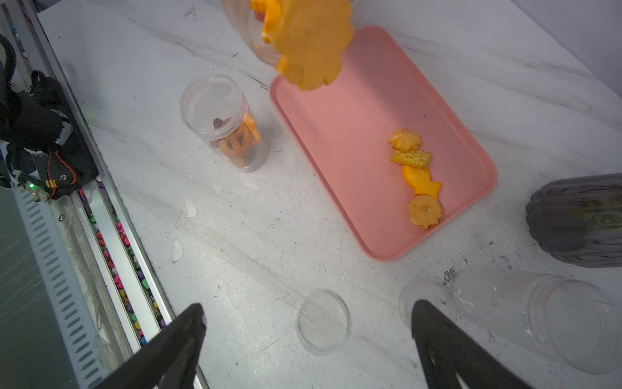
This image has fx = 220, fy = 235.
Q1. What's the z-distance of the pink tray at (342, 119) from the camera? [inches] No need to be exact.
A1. 13 in

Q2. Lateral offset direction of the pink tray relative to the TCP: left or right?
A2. right

